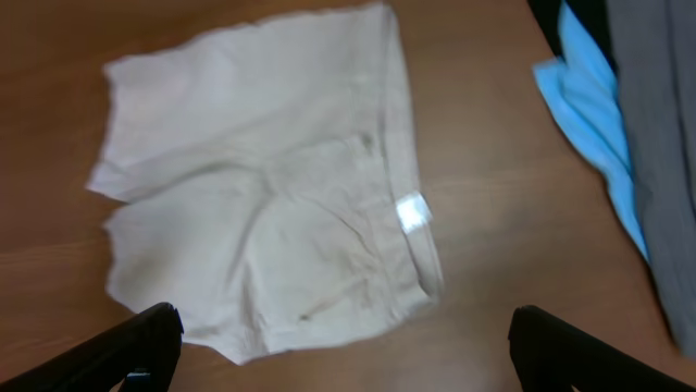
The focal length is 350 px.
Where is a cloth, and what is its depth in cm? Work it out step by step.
Position in the image: (257, 162)
Edge pixels: (229, 29), (287, 349)
Span in pixels = sqrt((287 - 229)^2 + (349 - 29)^2) = 325 px
Real span: about 52.7 cm
Depth = focal length * real span / span in pixels = 350 * 52.7 / 325 = 56.8 cm
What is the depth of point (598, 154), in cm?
41.1
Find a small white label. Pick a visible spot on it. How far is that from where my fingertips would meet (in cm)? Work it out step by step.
Where the fingertips would meet: pixel (344, 324), depth: about 9.5 cm
Small white label: pixel (411, 206), depth: about 48.0 cm
Forward = object depth - fingertip depth = 48.0 - 9.5 = 38.5 cm
Right of the fingertips: about 9.1 cm
Down from the fingertips: about -1.9 cm
Straight-line distance = sqrt(forward^2 + right^2 + down^2) = sqrt(38.5^2 + 9.1^2 + (-1.9)^2) = 39.6 cm
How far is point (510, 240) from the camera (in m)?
0.44
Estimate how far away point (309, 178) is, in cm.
52.8
